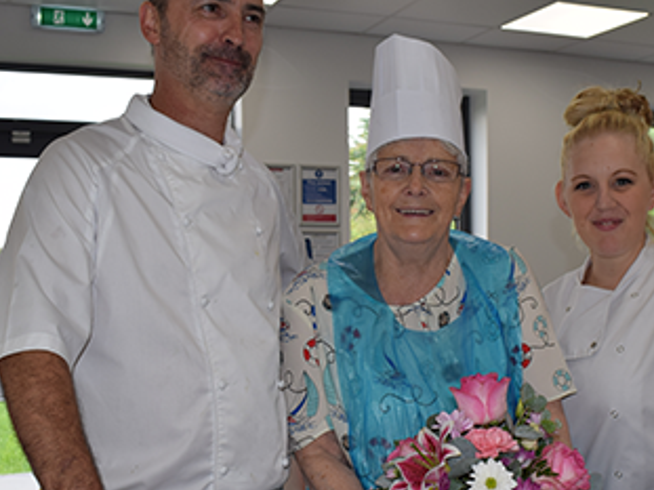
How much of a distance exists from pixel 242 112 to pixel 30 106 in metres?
1.25

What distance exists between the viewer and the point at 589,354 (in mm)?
1874

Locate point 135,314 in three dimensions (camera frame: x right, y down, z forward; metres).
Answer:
(-0.33, 0.12, 1.59)

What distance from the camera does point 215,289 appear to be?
5.34 feet

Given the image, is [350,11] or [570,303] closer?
[570,303]

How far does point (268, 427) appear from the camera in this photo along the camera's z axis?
62.7 inches

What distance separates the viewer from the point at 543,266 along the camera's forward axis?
6.46 m

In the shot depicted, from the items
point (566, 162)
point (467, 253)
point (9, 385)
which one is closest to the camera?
point (9, 385)

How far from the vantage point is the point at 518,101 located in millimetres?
6444

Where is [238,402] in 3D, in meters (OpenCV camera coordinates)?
(-0.15, 0.28, 1.58)

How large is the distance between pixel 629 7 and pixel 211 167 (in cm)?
435

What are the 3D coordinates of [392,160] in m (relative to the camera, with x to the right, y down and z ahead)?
(0.11, -0.15, 1.59)

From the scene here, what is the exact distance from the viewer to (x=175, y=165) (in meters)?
1.72

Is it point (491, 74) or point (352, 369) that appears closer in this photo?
point (352, 369)

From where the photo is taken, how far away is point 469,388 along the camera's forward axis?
3.76 feet

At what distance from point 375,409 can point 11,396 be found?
1.87 feet

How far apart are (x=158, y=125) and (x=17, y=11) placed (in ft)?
13.4

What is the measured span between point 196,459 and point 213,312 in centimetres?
26

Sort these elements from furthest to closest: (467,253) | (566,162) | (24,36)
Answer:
(24,36) → (566,162) → (467,253)

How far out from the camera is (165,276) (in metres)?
1.62

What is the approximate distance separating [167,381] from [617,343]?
926 mm

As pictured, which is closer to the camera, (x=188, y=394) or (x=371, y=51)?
(x=188, y=394)

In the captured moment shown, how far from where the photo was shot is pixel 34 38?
17.7ft
